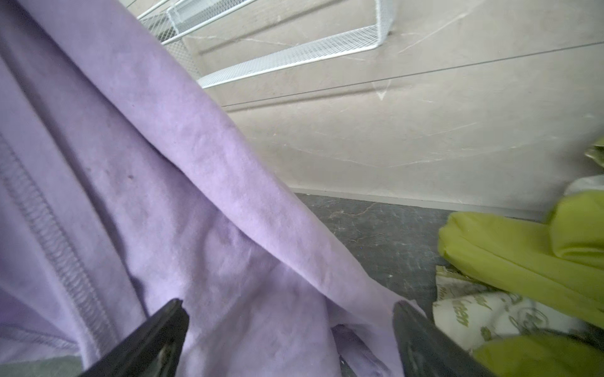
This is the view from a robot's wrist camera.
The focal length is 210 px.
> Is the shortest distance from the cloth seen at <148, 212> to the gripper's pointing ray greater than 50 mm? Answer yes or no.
Yes
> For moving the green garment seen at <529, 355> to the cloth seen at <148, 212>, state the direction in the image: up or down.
Up
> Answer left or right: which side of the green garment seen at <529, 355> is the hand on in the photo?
Left
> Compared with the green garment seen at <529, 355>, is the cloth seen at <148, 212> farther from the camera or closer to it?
Closer
